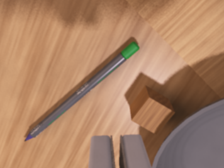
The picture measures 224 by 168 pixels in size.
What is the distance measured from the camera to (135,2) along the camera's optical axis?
17.0 centimetres

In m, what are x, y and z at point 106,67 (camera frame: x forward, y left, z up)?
(0.183, 0.004, 0.012)

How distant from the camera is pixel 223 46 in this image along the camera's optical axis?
0.182 meters

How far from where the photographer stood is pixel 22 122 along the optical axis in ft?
0.684

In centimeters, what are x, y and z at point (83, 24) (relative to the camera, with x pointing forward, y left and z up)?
(17.7, 2.1, 4.2)

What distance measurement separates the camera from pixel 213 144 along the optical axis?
0.688 ft

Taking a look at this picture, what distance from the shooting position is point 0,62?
18.8 cm

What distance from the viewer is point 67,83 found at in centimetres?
19.5

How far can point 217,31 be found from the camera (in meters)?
0.178

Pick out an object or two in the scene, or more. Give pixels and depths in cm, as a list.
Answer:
- bowl (210, 160): 21.6 cm
- pen (84, 89): 18.9 cm
- block (151, 110): 17.9 cm

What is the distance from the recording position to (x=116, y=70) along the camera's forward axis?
0.191 meters

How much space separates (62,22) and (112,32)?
0.037 meters
